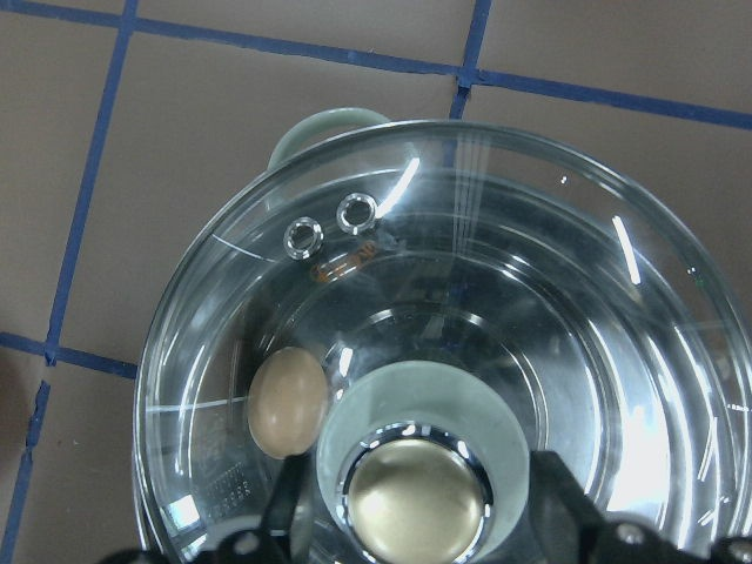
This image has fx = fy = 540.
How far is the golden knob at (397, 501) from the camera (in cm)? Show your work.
True size ≈ 3.8 cm
Edge pixels: (347, 501), (484, 501)
Size in the image = 484 - 347 = 137 px
Distance = focal length · true size / size in the image = 540 · 3.8 / 137 = 15.0 cm
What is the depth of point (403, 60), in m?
0.359
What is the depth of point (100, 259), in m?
0.377
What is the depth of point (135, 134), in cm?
37.9
